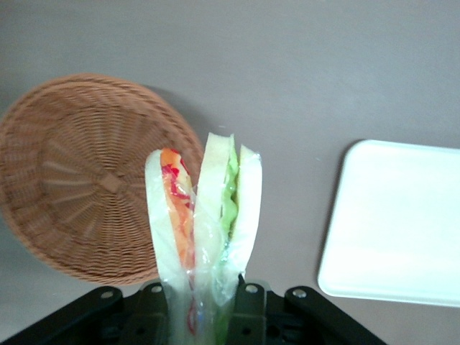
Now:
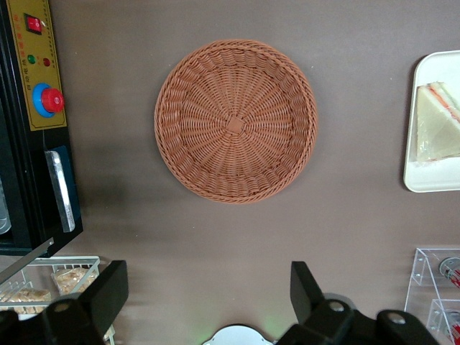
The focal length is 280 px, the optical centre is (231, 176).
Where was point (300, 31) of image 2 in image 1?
[212, 80]
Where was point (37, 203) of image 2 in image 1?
out of view
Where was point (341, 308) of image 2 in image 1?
on the gripper
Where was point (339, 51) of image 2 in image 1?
[258, 114]
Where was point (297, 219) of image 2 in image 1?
hidden
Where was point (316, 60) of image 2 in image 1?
[228, 120]
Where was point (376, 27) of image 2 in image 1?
[306, 94]
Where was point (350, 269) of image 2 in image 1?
out of view
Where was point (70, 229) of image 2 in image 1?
out of view
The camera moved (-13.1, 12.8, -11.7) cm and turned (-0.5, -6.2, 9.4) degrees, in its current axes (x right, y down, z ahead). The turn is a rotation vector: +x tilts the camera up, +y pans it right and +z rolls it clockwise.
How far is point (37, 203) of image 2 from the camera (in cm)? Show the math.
In image 1: out of view, so can't triangulate
Depth by eye: about 47.8 cm
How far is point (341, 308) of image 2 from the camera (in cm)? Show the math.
In image 1: it moves with the camera, so can't triangulate
Depth by eye: about 10.2 cm
